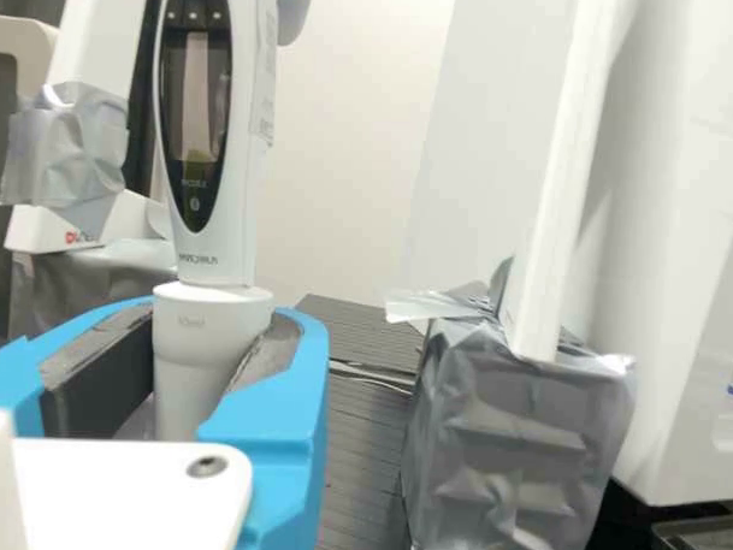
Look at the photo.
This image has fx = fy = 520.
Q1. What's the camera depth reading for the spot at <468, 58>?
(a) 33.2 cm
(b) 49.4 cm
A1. b

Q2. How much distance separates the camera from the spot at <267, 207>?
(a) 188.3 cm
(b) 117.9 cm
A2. b

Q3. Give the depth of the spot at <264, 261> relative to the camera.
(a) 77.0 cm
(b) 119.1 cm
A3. b

